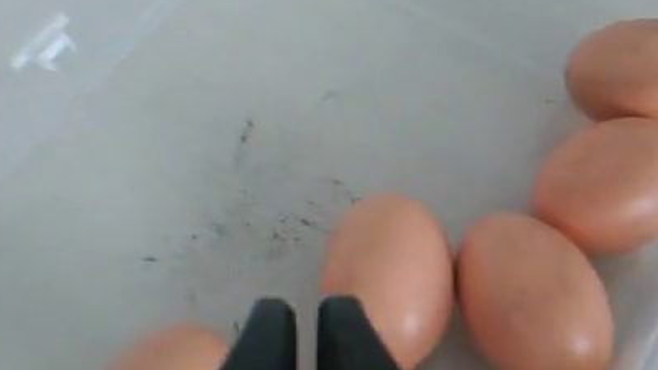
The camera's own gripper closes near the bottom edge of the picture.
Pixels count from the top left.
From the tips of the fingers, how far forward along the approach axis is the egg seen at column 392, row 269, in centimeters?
11.2 centimeters
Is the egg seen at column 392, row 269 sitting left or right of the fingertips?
Right
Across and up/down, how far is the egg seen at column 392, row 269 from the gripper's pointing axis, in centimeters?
2.5 centimeters to the right, then 4.9 centimeters down
